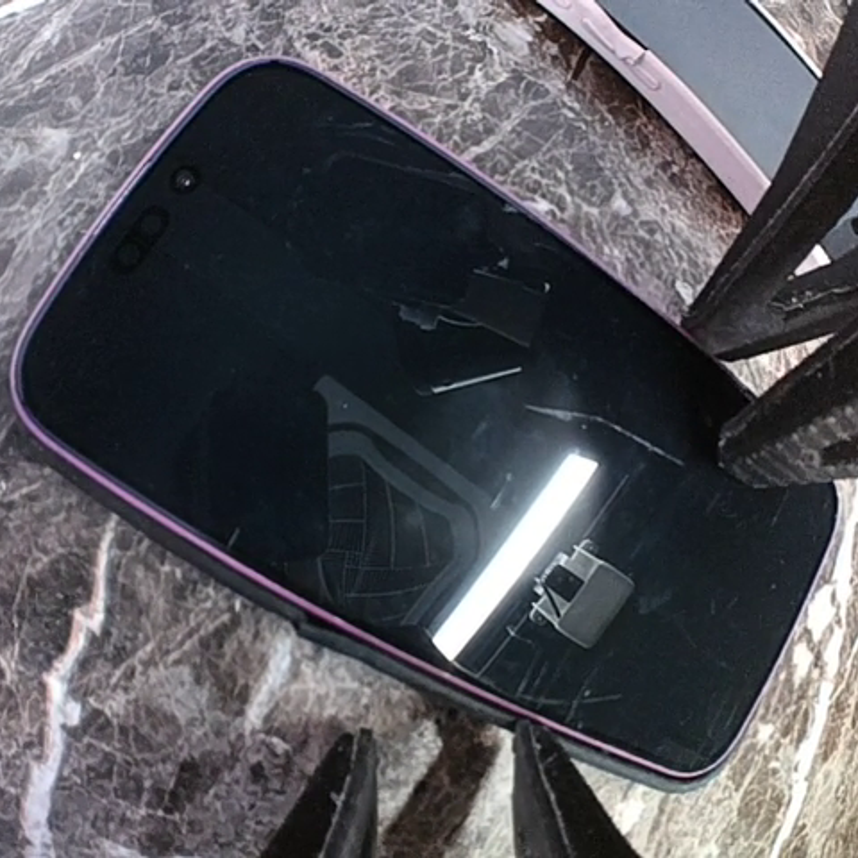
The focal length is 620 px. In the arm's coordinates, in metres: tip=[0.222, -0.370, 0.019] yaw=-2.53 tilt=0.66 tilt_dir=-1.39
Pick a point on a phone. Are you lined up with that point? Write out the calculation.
Phone: at (413, 412)
Where the gripper would land if lowered straight down: (433, 743)
Offset right in the image: about -0.008 m
Offset up in the image: about 0.055 m
Image right, in the arm's axes = (cos(yaw), sin(yaw)) = (cos(-2.53), sin(-2.53)) = (-0.819, -0.574)
Image up, in the arm's axes = (-sin(yaw), cos(yaw)) = (0.574, -0.819)
Move = offset right * image right + offset up * image up = -0.008 * (-0.819, -0.574) + 0.055 * (0.574, -0.819) = (0.038, -0.040) m
Goal = tip + move = (0.222, -0.370) + (0.038, -0.040) = (0.260, -0.410) m
Distance to move = sqrt(0.038^2 + (-0.040)^2) = 0.055 m
Lined up (within 0.02 m)? 0.055 >= 0.02, so no
